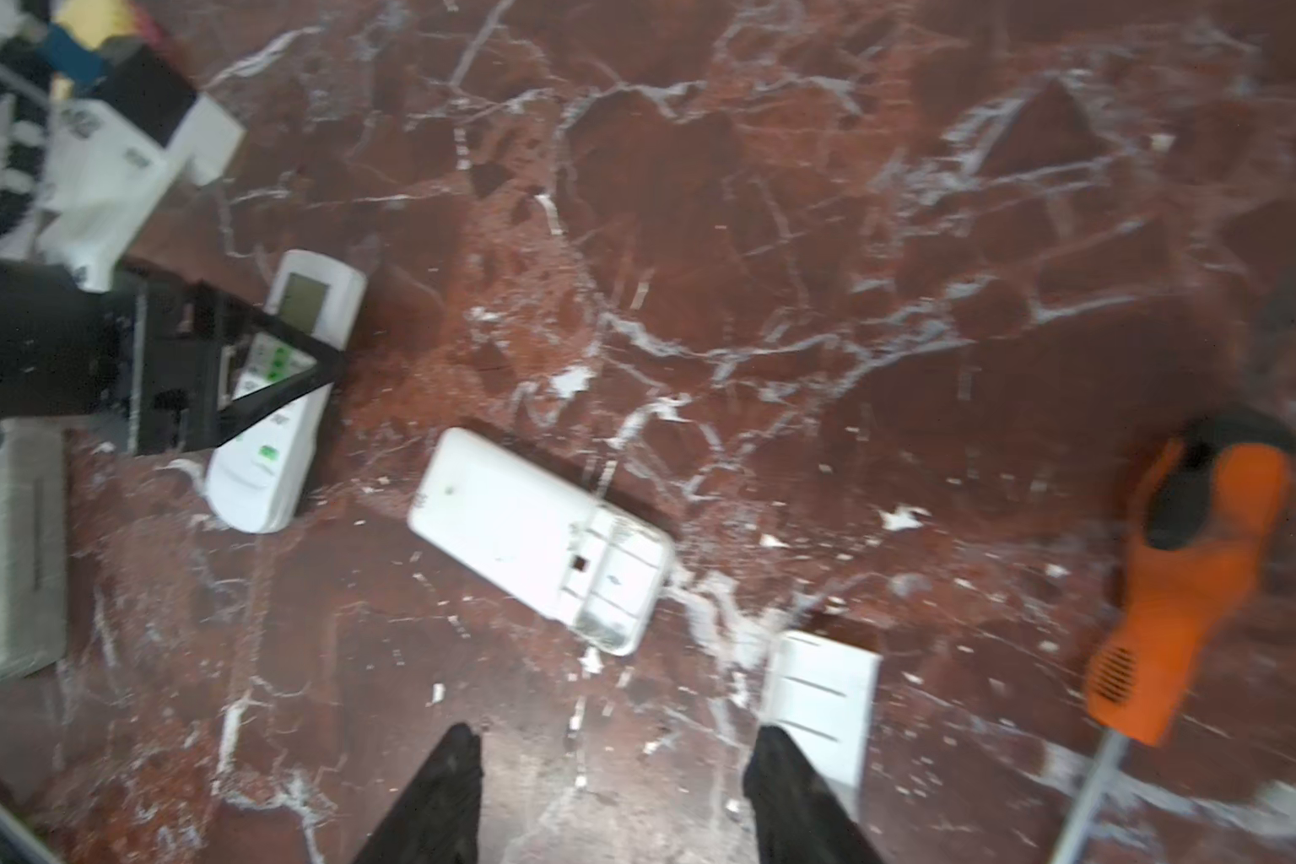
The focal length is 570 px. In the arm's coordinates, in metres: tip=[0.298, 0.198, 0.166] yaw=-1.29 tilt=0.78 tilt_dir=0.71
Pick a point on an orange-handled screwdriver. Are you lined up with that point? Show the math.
Orange-handled screwdriver: at (1194, 582)
Spot straight below the gripper: (742, 638)
Error right in the image ≈ 0.142 m
Error up in the image ≈ 0.022 m
Image right, in the arm's axes = (cos(yaw), sin(yaw)) = (cos(-1.29), sin(-1.29)) = (0.277, -0.961)
Image up, in the arm's axes = (-sin(yaw), cos(yaw)) = (0.961, 0.277)
Move = error right × image right + error up × image up = 0.142 × (0.277, -0.961) + 0.022 × (0.961, 0.277) = (0.060, -0.130) m
New position = tip + move = (0.298, 0.198) + (0.060, -0.130) = (0.358, 0.068) m
Distance to move = √(0.060² + (-0.130)²) = 0.143 m
Lined up (within 0.02 m)? 0.143 ≥ 0.02, so no
